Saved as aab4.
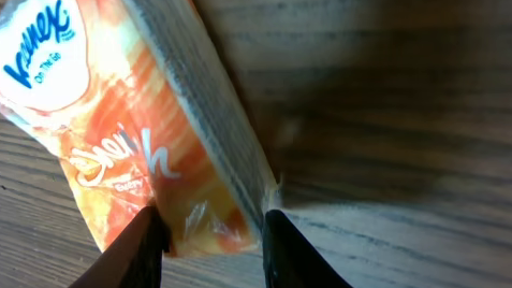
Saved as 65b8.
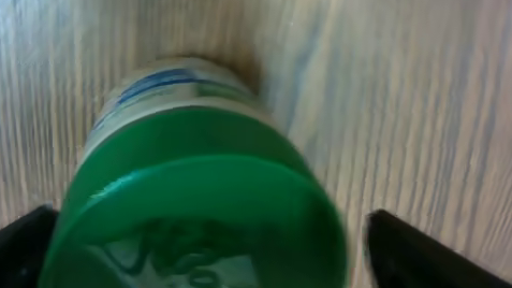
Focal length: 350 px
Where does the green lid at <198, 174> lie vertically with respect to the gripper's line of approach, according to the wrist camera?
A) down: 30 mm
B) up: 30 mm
B)
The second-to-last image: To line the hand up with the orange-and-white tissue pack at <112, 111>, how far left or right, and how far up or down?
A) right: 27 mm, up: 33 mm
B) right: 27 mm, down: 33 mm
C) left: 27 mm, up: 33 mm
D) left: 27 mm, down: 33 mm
C)
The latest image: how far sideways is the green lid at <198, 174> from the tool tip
Left: 4 mm
